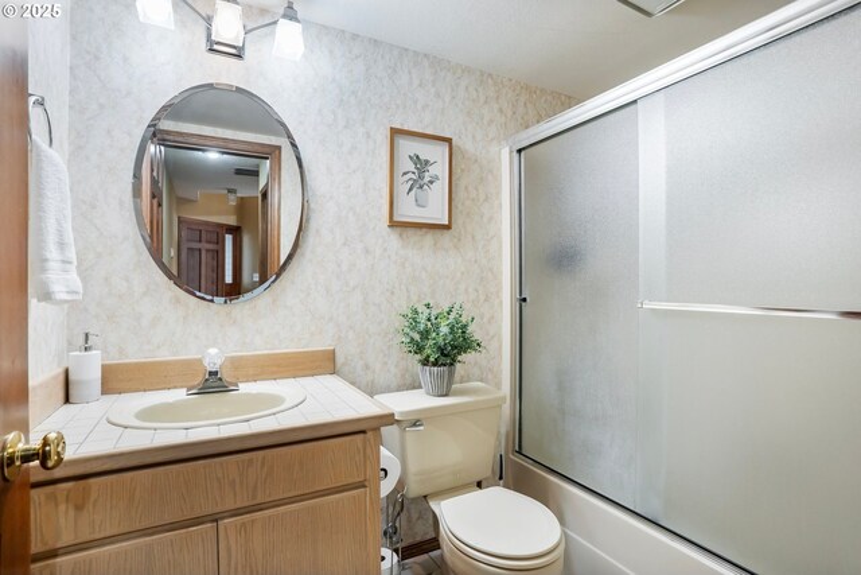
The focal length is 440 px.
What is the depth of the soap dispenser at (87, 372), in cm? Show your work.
Edge pixels: (85, 332), (84, 403)
Physical size ≈ 21.6 cm
Size in the image = sqrt((85 - 84)^2 + (403 - 332)^2) = 71 px
Distance from the camera = focal length * physical size / size in the image = 440 * 21.6 / 71 = 133.9 cm
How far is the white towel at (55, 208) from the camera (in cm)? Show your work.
Edge pixels: (51, 147), (57, 303)
Physical size ≈ 35.7 cm
Size in the image = sqrt((57 - 51)^2 + (303 - 147)^2) = 156 px
Distance from the camera = focal length * physical size / size in the image = 440 * 35.7 / 156 = 100.7 cm
